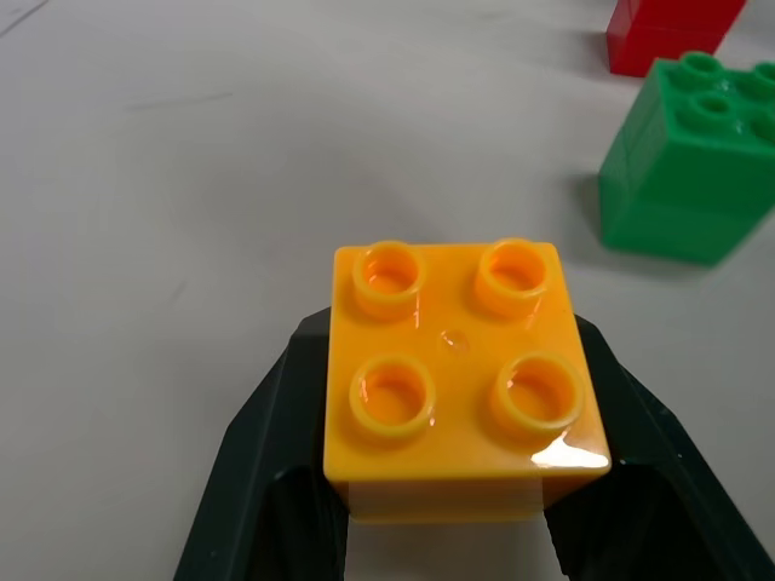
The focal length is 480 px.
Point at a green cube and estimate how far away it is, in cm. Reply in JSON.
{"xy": [687, 172], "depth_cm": 9.8}
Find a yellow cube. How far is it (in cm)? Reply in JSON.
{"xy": [464, 416], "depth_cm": 6.1}
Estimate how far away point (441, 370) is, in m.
0.064
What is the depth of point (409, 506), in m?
0.069
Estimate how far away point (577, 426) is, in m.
0.061
